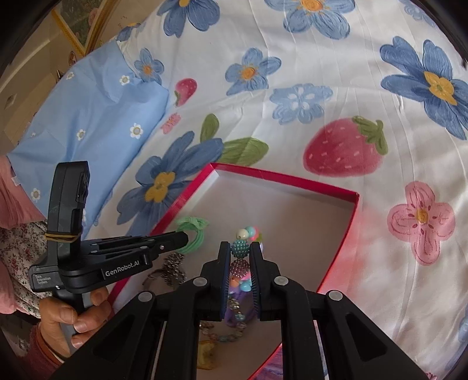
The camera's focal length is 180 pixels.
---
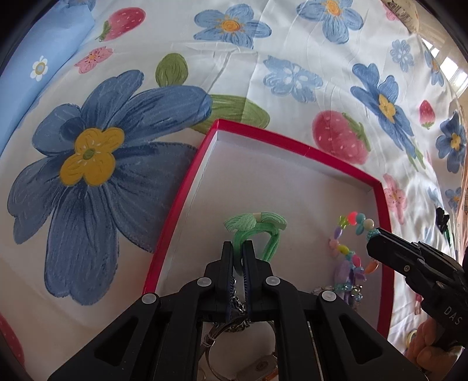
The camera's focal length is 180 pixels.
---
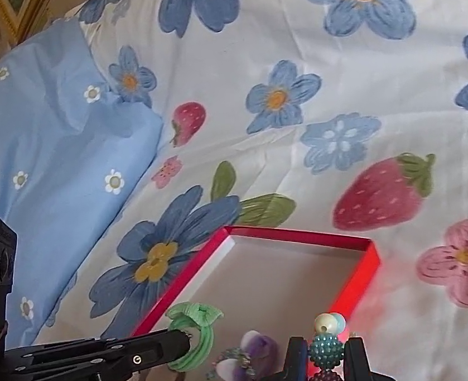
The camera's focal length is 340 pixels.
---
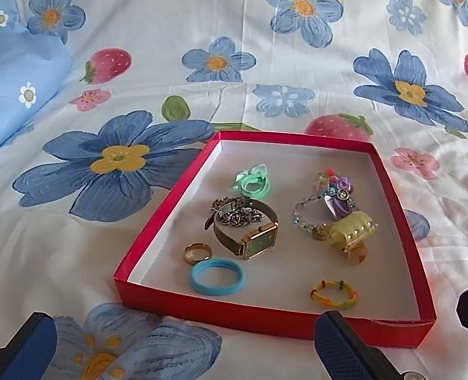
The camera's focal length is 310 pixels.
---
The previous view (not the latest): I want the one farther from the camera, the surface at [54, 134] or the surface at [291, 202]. surface at [54, 134]
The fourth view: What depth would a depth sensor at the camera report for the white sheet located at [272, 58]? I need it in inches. 24.5
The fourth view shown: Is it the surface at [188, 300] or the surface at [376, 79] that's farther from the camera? surface at [376, 79]
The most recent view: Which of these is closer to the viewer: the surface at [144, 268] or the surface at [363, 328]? surface at [363, 328]
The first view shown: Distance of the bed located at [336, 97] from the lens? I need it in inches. 8.8
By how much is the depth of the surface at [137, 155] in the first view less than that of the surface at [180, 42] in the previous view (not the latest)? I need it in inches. 6.2
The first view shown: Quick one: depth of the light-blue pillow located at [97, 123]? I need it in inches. 19.4
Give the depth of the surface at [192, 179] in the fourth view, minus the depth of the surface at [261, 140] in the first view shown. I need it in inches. 2.1
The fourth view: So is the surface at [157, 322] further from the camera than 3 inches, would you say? yes
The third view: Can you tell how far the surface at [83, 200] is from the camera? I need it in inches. 26.7
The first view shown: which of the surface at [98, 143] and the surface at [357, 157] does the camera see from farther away surface at [98, 143]
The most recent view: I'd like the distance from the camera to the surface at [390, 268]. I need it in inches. 9.1
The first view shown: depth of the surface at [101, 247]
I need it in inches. 6.0
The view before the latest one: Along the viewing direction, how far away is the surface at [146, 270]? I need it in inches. 19.5
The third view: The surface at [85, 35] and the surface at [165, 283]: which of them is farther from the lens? surface at [85, 35]
